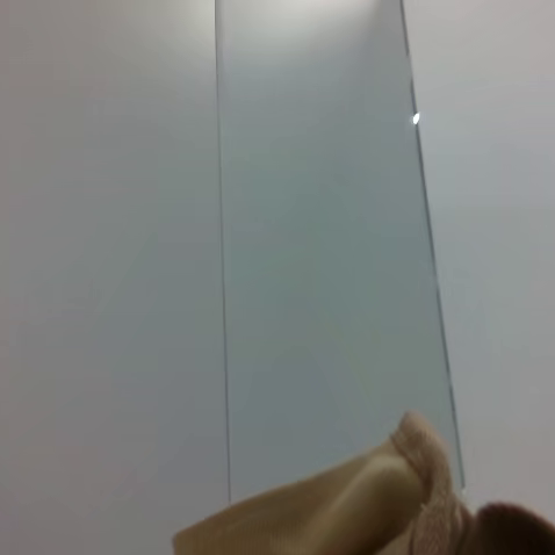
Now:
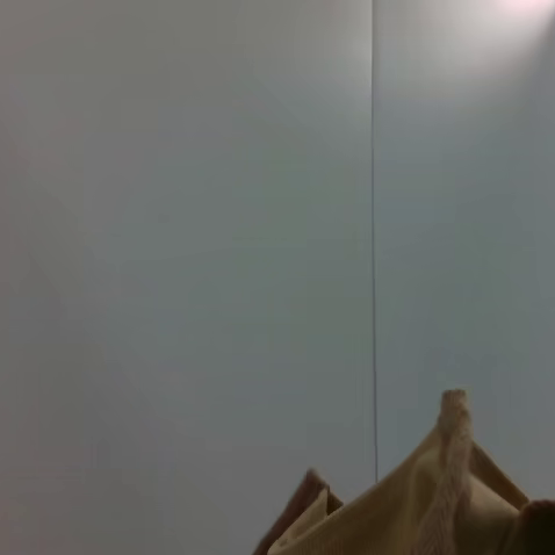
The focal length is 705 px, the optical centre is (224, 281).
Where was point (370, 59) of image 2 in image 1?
[210, 37]
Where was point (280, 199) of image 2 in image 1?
[122, 187]
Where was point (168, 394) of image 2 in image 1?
[1, 419]
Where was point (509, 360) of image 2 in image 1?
[346, 351]
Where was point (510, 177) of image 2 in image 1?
[343, 167]
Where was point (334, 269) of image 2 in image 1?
[182, 265]
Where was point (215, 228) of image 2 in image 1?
[50, 220]
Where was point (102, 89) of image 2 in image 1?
out of view
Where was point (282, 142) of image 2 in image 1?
[122, 122]
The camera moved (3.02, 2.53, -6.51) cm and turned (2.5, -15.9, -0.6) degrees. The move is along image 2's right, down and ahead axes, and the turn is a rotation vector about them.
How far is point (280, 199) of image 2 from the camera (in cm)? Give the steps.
Match in image 1: (122, 187)
Lens distortion: small
Without the rotation = (122, 187) rotated by (-2.5, 15.9, 0.6) degrees = (320, 218)
Shift in x = 320 − 280 = 40 px
Pixels from centre = 320 − 224 = 96 px
Depth = (focal length × move right − pixels from centre × move ahead) ÷ shift = (705 × 3.02 − 96 × (-6.51)) ÷ 40 = (2129.1 − (-624.96)) ÷ 40 = 2754.06 ÷ 40 = 68.9 cm
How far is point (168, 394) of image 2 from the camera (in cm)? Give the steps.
Match in image 1: (1, 419)
Lens distortion: small
Without the rotation = (1, 419) rotated by (-2.5, 15.9, 0.6) degrees = (201, 443)
Shift in y = 443 − 394 = 49 px
Pixels from centre = 443 − 281 = 162 px
Depth = (focal length × move down − pixels from centre × move ahead) ÷ shift = (705 × 2.53 − 162 × (-6.51)) ÷ 49 = (1783.65 − (-1054.62)) ÷ 49 = 2838.27 ÷ 49 = 57.9 cm
